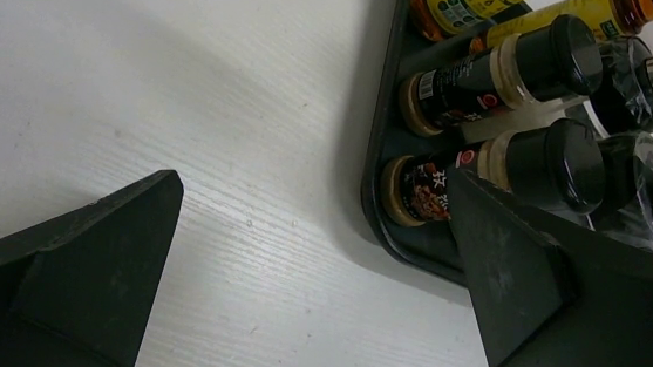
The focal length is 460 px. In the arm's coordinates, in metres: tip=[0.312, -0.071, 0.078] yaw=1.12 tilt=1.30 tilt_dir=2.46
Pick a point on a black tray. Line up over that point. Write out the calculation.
Black tray: at (427, 246)
Where the gripper would land: (219, 207)
Error right in the image ≈ 0.134 m
Error up in the image ≈ -0.010 m
Image right, in the arm's axes = (cos(yaw), sin(yaw)) = (cos(1.12), sin(1.12)) = (0.436, 0.900)
Image up, in the arm's axes = (-sin(yaw), cos(yaw)) = (-0.900, 0.436)
Move = error right · image right + error up · image up = 0.134 · (0.436, 0.900) + (-0.010) · (-0.900, 0.436) = (0.067, 0.116) m
New position = tip + move = (0.312, -0.071) + (0.067, 0.116) = (0.379, 0.045) m
Distance to move = √(0.067² + 0.116²) = 0.134 m
Already lined up (within 0.02 m)? 0.134 ≥ 0.02, so no
